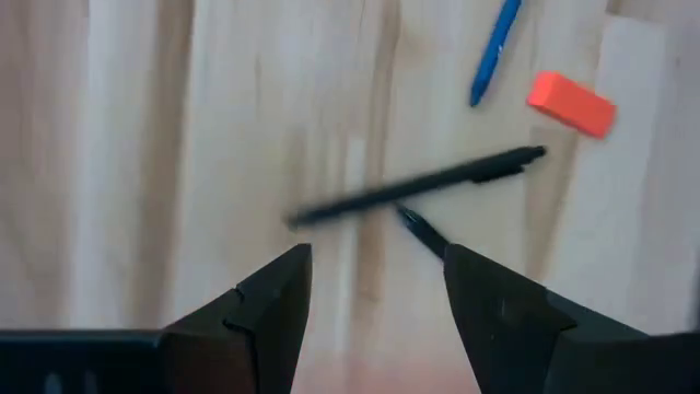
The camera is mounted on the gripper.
> If the camera had to face the blue pen located at (489, 55) squarely, which way would it rotate, right or left?
A) left
B) right
B) right
> Relative to the gripper in the camera image, which side does the blue pen located at (489, 55) leave unoccupied, left or right?
A) right
B) left
B) left
> To get the orange eraser out of the picture by the longest sideways route, do I slide it left or right?
A) right
B) left
B) left
